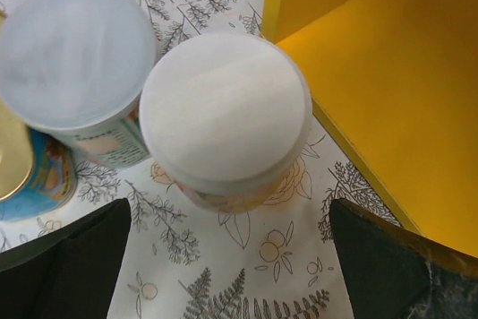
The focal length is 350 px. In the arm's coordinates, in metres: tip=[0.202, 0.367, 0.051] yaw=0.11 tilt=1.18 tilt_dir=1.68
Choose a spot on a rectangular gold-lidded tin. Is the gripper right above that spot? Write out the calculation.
Rectangular gold-lidded tin: pixel (7, 159)
Where the gripper would land: (230, 208)
Error right in the image ≈ -0.096 m
Error up in the image ≈ 0.020 m
Image right, in the arm's axes = (cos(yaw), sin(yaw)) = (cos(0.11), sin(0.11)) = (0.994, 0.110)
Image up, in the arm's axes = (-sin(yaw), cos(yaw)) = (-0.110, 0.994)
Move = error right × image right + error up × image up = -0.096 × (0.994, 0.110) + 0.020 × (-0.110, 0.994) = (-0.098, 0.009) m
New position = tip + move = (0.202, 0.367) + (-0.098, 0.009) = (0.104, 0.376) m
Length of the move = √((-0.098)² + 0.009²) = 0.098 m
Lined up (within 0.02 m)? 0.098 ≥ 0.02, so no
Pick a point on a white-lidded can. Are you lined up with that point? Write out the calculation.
White-lidded can: pixel (74, 52)
Where the gripper would land: (230, 208)
Error right in the image ≈ -0.063 m
Error up in the image ≈ 0.059 m
Image right, in the arm's axes = (cos(yaw), sin(yaw)) = (cos(0.11), sin(0.11)) = (0.994, 0.110)
Image up, in the arm's axes = (-sin(yaw), cos(yaw)) = (-0.110, 0.994)
Move = error right × image right + error up × image up = -0.063 × (0.994, 0.110) + 0.059 × (-0.110, 0.994) = (-0.069, 0.052) m
New position = tip + move = (0.202, 0.367) + (-0.069, 0.052) = (0.133, 0.419) m
Length of the move = √((-0.069)² + 0.052²) = 0.086 m
Lined up (within 0.02 m)? 0.086 ≥ 0.02, so no
